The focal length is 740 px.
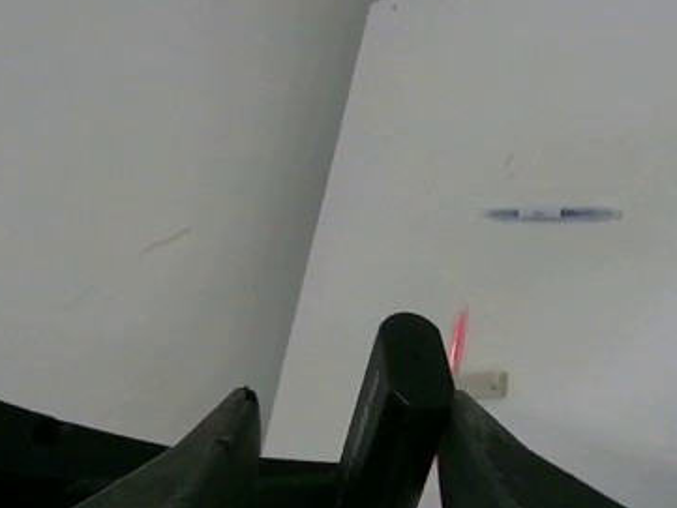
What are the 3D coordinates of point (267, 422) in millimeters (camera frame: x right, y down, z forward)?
(-99, 236, 1024)

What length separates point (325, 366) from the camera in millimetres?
856

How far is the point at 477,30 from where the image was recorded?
0.746 metres

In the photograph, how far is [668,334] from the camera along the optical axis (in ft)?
1.539

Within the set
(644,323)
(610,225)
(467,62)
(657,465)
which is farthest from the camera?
(467,62)

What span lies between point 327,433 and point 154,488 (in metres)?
0.744

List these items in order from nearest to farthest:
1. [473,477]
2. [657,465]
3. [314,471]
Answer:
[473,477], [314,471], [657,465]

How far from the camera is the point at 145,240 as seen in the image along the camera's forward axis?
0.957 metres

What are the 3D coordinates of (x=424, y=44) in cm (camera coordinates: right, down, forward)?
(9.6, -23.2, 82.8)

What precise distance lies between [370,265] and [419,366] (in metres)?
0.685

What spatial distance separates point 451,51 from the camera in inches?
30.70

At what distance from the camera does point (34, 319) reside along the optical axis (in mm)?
904

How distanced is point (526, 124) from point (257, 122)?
1.511 feet

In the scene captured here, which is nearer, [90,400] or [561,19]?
[561,19]

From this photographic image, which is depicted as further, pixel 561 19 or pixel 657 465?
pixel 561 19

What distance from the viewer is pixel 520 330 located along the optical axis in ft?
1.931

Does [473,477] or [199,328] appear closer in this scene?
[473,477]

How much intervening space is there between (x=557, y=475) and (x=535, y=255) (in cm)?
51.9

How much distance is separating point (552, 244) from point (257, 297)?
53.2 centimetres

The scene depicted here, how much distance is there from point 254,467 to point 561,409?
1.475ft

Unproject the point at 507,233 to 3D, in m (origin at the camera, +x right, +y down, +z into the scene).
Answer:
(0.145, -0.017, 0.631)

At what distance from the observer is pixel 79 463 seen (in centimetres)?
17.7

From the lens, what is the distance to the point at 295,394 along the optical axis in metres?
0.908
